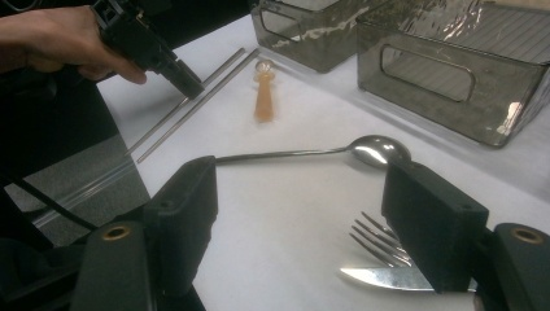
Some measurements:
Of pixel <318, 105> and pixel <241, 36>, the shallower in depth is pixel <318, 105>.
From the lens, pixel <140, 57> is about 12in away.
The actual distance between pixel <363, 179> and pixel <140, 57> is close to 10in.
From the viewpoint of this photo, pixel <178, 112> is 14in away.
